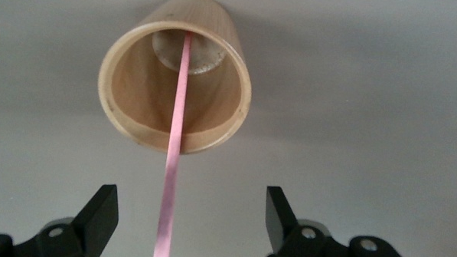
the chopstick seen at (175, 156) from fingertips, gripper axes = left by 1.1 cm / up by 2.0 cm / forward by 0.7 cm
